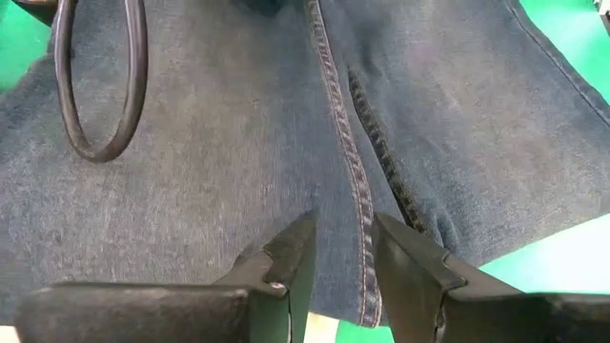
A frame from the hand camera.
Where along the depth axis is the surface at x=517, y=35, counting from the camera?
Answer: about 30 cm
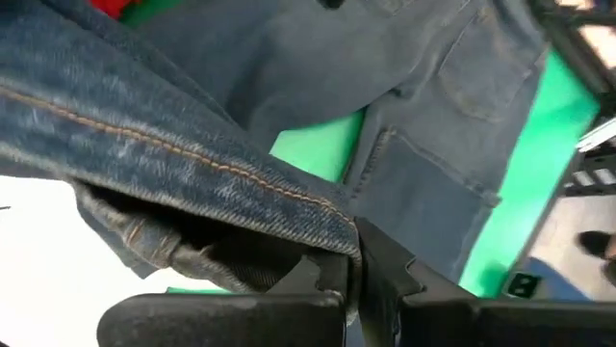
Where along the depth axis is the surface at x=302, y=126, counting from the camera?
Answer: about 39 cm
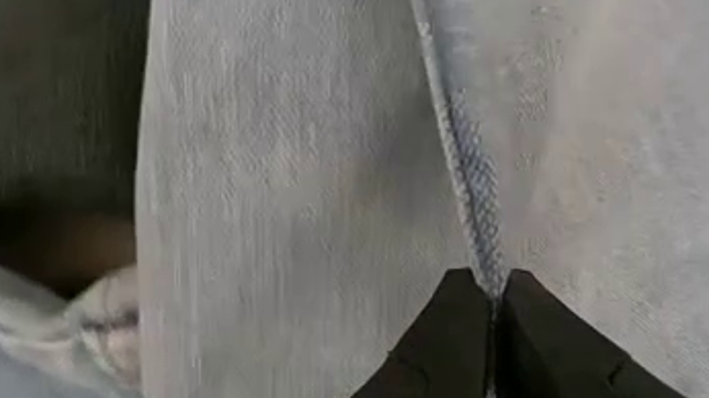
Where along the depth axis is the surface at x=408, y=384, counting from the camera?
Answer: about 7 cm
